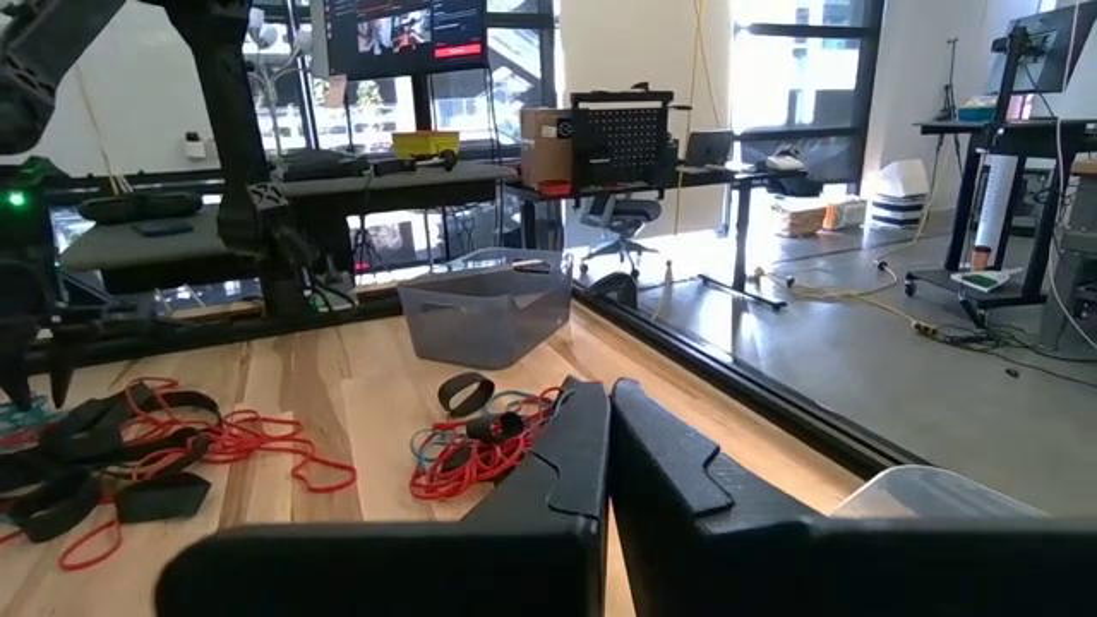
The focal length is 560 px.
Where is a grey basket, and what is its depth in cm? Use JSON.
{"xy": [485, 309], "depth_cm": 54.6}
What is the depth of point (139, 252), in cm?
91.1
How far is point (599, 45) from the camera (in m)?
3.554
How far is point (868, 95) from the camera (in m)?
4.840
